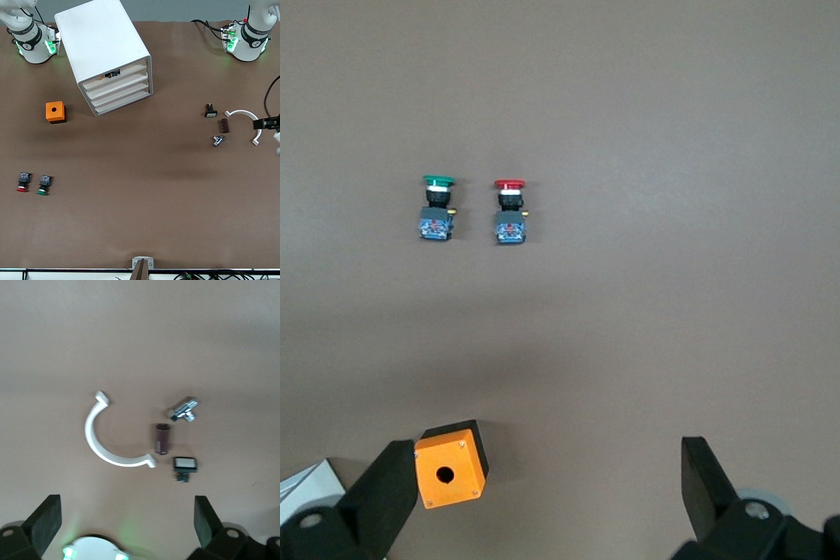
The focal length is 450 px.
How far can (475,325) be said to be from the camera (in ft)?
1.98

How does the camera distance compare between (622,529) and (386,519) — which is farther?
(622,529)

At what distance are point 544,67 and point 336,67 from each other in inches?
10.18

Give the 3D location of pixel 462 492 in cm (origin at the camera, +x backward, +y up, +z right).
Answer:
(-56.3, -26.3, -12.1)

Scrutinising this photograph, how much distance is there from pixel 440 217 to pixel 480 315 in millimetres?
137

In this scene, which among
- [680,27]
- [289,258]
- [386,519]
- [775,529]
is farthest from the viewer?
[289,258]

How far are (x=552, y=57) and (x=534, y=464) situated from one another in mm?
537

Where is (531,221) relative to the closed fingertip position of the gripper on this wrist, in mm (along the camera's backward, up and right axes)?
(-424, 135, -33)

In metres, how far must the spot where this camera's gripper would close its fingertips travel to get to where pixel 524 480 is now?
0.51

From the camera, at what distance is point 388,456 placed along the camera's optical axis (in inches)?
5.41

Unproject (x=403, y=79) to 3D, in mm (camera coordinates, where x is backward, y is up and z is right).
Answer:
(-570, 252, -194)

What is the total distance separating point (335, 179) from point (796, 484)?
748 millimetres

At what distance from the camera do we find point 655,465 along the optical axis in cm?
62.0

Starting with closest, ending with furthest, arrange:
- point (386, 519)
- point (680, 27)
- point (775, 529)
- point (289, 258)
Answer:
point (775, 529) → point (386, 519) → point (680, 27) → point (289, 258)

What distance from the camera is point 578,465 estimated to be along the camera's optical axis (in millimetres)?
622

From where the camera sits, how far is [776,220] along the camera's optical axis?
1.899 ft

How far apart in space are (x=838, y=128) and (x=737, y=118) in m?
0.13

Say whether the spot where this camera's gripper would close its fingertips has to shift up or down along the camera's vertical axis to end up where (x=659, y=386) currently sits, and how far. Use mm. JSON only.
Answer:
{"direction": "down", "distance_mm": 83}

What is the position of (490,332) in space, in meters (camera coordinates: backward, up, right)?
(-0.604, -0.069, -0.092)

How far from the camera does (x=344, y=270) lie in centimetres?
59.9

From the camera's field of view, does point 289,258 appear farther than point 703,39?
Yes

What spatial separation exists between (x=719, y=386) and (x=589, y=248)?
0.846 ft

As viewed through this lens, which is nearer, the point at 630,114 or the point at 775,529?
the point at 775,529

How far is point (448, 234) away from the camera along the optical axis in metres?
0.57

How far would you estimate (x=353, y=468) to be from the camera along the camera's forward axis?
2.057 ft

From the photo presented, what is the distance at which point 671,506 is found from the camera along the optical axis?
24.65 inches

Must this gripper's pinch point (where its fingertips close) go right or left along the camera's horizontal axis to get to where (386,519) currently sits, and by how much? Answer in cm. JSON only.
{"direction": "left", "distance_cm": 4.5}
